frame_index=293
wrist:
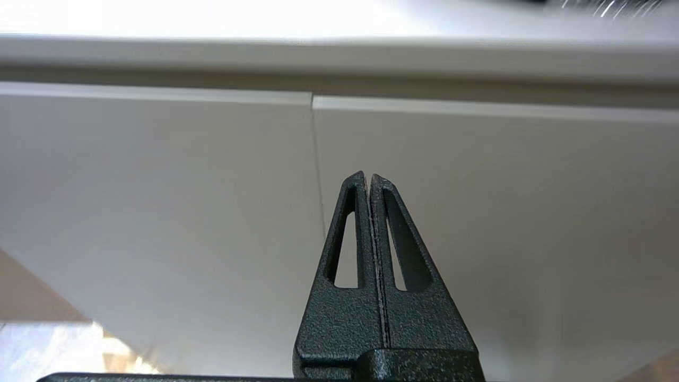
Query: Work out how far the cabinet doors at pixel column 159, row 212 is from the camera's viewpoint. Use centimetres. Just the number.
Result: 39.8
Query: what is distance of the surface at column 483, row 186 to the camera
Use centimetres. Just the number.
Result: 31.6
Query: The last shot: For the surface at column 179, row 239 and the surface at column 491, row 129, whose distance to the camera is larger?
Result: surface at column 179, row 239
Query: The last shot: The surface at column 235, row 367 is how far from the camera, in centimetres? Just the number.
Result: 78.5
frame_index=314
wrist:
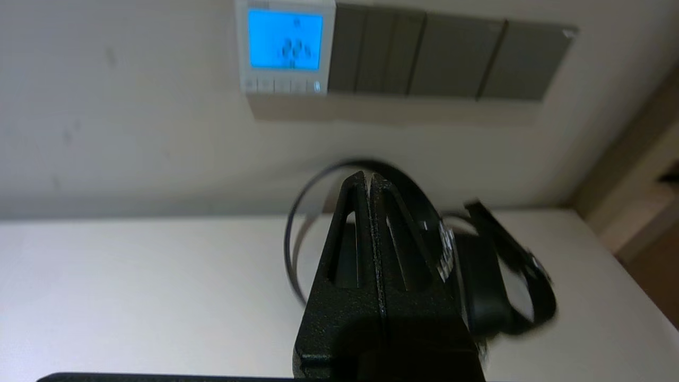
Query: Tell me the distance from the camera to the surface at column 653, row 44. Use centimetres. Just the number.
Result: 38.2
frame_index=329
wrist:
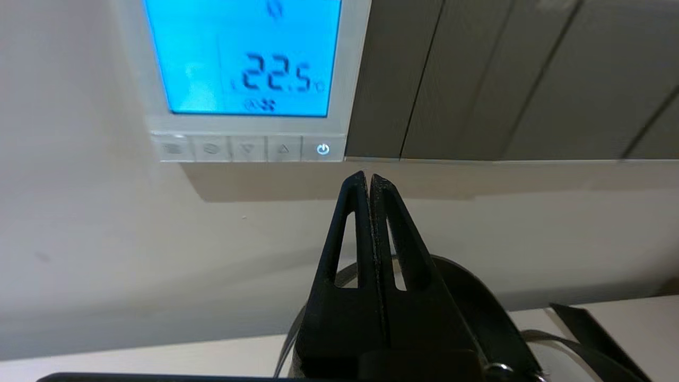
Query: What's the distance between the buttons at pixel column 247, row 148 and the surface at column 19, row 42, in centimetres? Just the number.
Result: 9.3
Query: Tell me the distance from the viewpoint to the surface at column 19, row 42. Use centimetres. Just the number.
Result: 13.2
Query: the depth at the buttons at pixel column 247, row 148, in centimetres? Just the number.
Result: 16.1
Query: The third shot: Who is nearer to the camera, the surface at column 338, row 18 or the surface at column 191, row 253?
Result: surface at column 338, row 18
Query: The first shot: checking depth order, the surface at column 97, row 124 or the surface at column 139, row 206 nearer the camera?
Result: surface at column 97, row 124
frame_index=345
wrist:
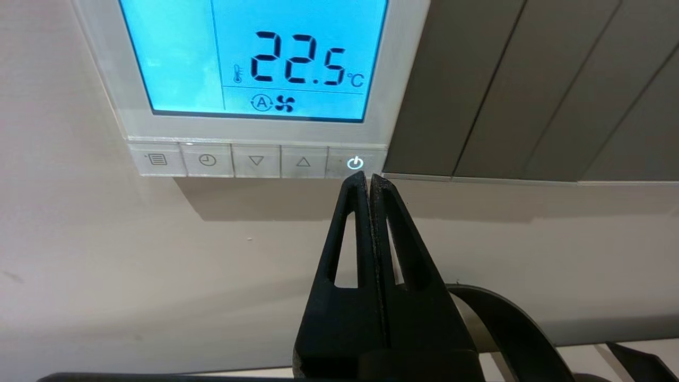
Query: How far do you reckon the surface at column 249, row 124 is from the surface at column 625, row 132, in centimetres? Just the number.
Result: 14.3
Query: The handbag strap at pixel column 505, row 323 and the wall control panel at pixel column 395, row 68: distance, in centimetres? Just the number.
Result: 20.1
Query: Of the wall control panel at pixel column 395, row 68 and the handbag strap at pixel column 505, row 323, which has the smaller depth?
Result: wall control panel
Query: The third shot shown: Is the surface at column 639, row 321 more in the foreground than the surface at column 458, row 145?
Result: no
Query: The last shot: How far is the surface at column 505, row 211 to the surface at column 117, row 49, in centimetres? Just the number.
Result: 18.2
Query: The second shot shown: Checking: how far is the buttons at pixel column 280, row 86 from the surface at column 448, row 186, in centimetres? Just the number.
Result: 27.9
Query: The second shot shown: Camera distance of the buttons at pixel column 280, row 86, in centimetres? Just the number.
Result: 34.1
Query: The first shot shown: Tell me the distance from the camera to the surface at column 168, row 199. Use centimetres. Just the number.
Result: 37.9
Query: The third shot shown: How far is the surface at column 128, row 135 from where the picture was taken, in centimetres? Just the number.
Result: 16.6
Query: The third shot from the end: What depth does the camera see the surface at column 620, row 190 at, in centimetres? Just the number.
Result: 47.5
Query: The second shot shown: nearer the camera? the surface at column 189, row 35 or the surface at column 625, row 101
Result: surface at column 189, row 35
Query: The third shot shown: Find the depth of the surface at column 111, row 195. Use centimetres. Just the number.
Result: 19.0
